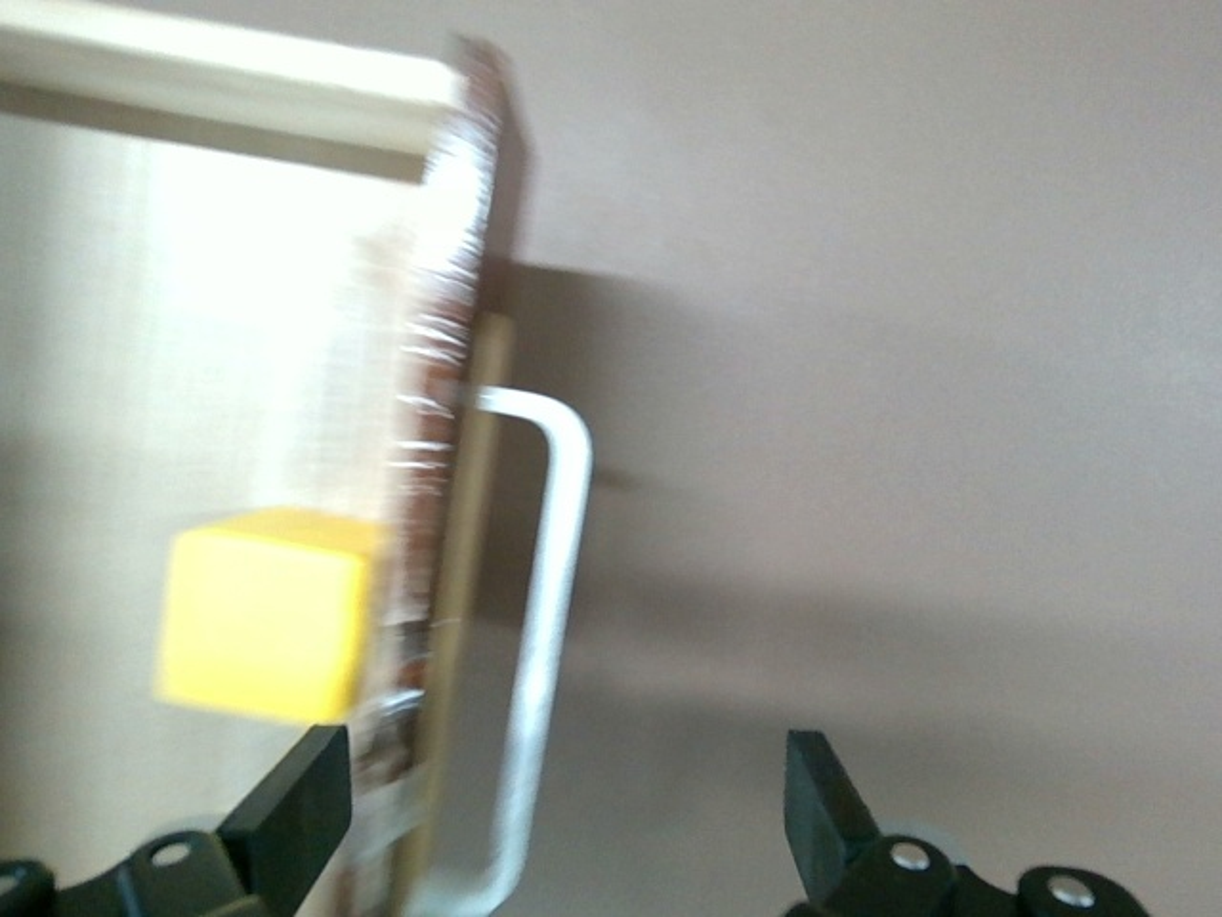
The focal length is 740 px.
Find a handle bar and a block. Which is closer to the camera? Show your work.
Handle bar: pixel (545, 629), depth ≈ 23.9 cm
Block: pixel (264, 610), depth ≈ 20.4 cm
Depths: 20.4 < 23.9
Closer to the camera: block
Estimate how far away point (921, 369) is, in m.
0.346
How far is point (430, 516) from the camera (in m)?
0.190
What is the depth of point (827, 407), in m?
0.350
